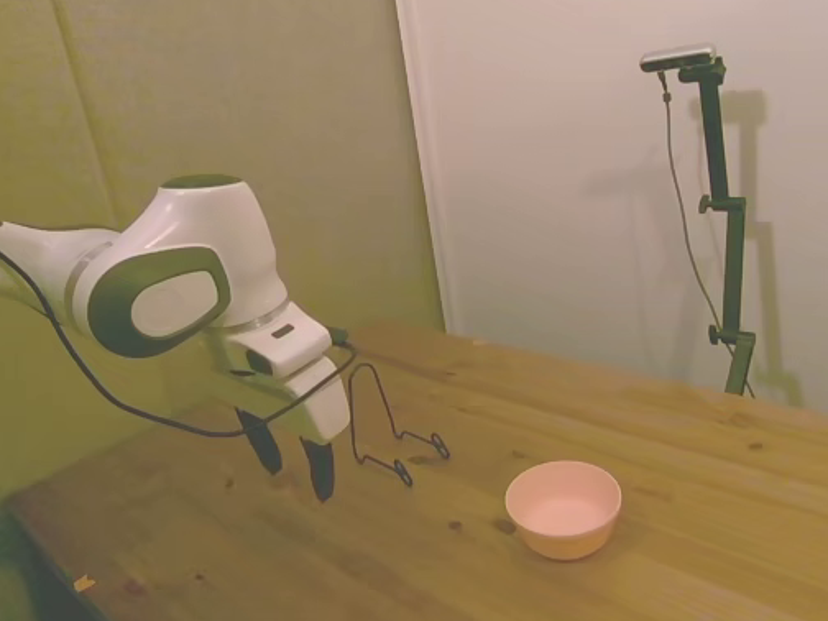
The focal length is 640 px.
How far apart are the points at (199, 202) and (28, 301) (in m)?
0.172
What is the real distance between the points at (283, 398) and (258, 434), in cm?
12.1
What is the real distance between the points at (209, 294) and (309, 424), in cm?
15.7
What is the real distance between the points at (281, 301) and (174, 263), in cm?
11.9
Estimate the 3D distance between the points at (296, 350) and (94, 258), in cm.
17.9
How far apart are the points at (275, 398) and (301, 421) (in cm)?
3.8
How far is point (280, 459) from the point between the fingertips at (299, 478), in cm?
4.1
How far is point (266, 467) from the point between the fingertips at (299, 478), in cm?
4.3
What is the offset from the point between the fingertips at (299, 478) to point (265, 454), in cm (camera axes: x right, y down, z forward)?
-4.1, -2.4, 0.9
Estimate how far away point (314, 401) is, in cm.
58.6
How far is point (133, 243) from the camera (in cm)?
51.8
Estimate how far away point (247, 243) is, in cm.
57.5
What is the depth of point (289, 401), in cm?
60.9
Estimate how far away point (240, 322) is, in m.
0.590
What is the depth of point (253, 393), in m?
0.649
